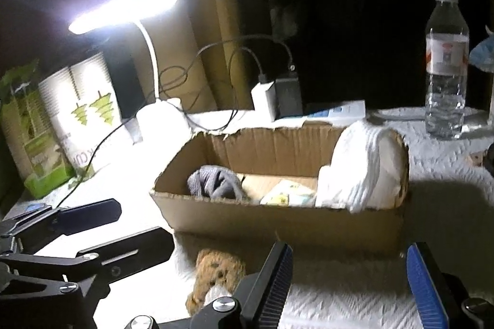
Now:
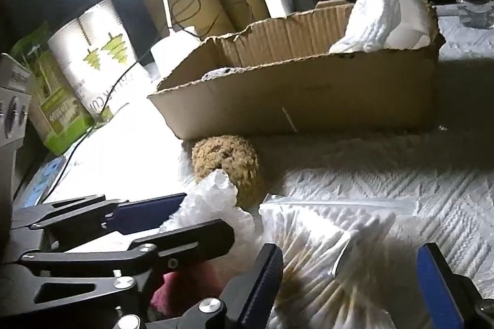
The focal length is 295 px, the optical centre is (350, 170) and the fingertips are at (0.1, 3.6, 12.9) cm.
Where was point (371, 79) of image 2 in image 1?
[351, 222]
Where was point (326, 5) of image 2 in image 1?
[311, 123]
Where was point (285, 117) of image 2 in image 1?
[275, 236]
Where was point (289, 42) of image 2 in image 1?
[274, 149]
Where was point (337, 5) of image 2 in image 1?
[321, 126]
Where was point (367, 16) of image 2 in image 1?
[349, 155]
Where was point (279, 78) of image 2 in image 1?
[275, 212]
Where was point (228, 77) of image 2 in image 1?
[231, 205]
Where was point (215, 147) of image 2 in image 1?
[214, 264]
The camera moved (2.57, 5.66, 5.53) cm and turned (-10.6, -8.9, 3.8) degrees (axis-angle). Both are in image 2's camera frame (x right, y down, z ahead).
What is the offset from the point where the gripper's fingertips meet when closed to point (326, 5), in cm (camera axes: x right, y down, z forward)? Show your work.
Same point in image 1: (311, 123)
Lens distortion: too large to triangulate
Estimated depth ≈ 26.8 cm
Right of the camera ≈ -2.5 cm
Down from the camera ≈ -17.0 cm
From the fingertips = (right, down, depth) - fingertips = (-2.5, -17.0, 26.8) - (0.1, 3.6, 12.9) = (-2.6, -20.6, 13.9) cm
Between the fingers? no
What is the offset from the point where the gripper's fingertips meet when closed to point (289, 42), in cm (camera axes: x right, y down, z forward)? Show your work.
Same point in image 1: (274, 149)
Lens distortion: too large to triangulate
Estimated depth ≈ 29.8 cm
Right of the camera ≈ -6.7 cm
Down from the camera ≈ -14.2 cm
From the fingertips = (right, down, depth) - fingertips = (-6.7, -14.2, 29.8) - (0.1, 3.6, 12.9) = (-6.8, -17.8, 16.9) cm
Between the fingers? no
